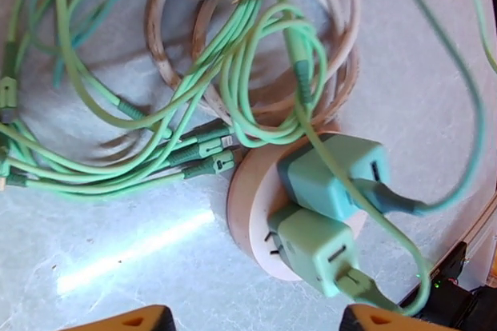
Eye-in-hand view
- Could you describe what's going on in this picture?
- A pale, marbled surface is seen from above, with several looped green cables and a beige coil spread across the top. Near the middle, two greenish chargers sit on a round, pinkish-beige base. A bright streak of light reflects off the surface at the lower left, and the tips of a gripper show along the bottom edge.
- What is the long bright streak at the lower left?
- A reflection of a light
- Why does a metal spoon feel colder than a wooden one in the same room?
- Metal conducts heat away from your hand faster than wood does.
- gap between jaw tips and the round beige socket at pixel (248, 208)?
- approx 0.096 meters
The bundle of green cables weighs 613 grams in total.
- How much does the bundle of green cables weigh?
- 613 grams
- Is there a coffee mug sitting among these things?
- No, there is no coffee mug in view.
